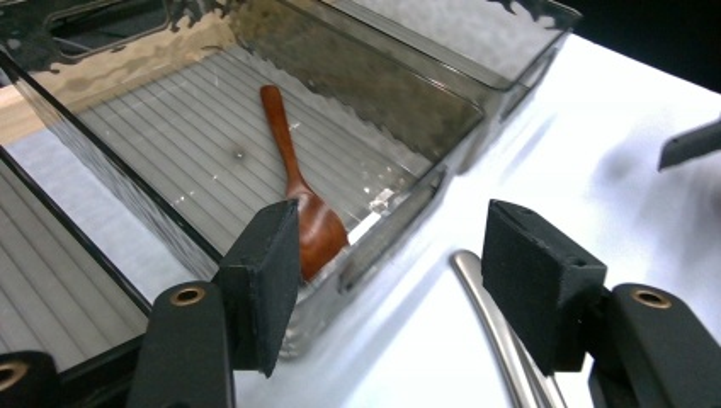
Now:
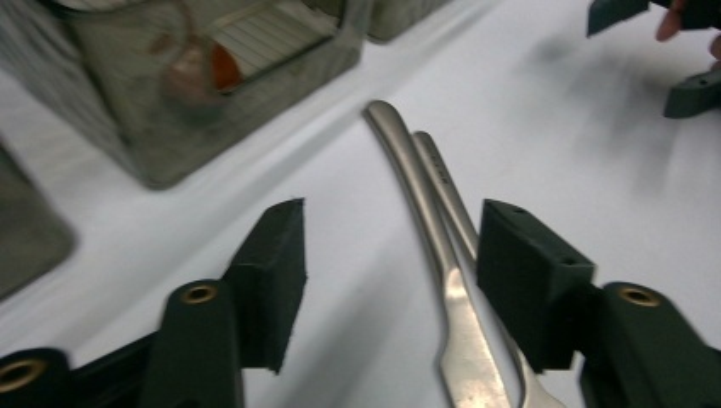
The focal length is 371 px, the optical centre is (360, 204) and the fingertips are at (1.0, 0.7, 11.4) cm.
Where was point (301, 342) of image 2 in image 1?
out of view
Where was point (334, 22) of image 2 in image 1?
[438, 174]
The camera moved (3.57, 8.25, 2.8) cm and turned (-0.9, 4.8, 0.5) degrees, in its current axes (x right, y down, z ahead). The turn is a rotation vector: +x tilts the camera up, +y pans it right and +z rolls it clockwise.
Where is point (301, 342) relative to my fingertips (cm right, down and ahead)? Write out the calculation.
Match in image 1: out of view, so can't triangulate
Depth by eye ≈ 13.3 cm
Right of the camera = (x - centre x) · depth / focal length = (301 - 360) · 13.3 / 371 = -2.1 cm
Down from the camera = (y - centre y) · depth / focal length = (342 - 204) · 13.3 / 371 = 4.9 cm
Offset = (right, down, depth) - fingertips = (-2.1, 4.9, 13.3) - (1.0, 0.7, 11.4) = (-3.1, 4.2, 1.9) cm
Would the fingertips close on that exact spot? no
